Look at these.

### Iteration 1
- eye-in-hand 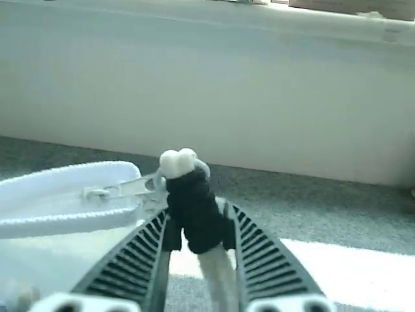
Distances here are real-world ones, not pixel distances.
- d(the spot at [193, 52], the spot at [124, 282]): 41.5 cm.
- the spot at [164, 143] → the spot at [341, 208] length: 31.4 cm.

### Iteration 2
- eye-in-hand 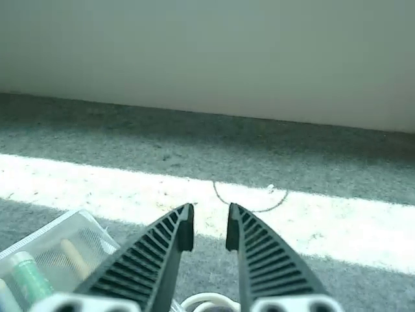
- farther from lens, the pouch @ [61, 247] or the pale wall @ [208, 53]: The pale wall.
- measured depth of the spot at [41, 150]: 41.5 cm.
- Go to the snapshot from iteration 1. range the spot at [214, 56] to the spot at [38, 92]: 31.0 cm.
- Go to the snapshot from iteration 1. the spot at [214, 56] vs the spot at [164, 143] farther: The spot at [164, 143].
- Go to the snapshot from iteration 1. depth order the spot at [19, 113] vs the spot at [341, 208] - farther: The spot at [19, 113].
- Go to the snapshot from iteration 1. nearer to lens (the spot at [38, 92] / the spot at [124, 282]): The spot at [124, 282].
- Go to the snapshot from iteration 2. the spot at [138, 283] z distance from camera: 8.7 cm.
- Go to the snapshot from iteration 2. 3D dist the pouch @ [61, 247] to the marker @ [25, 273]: 3.7 cm.
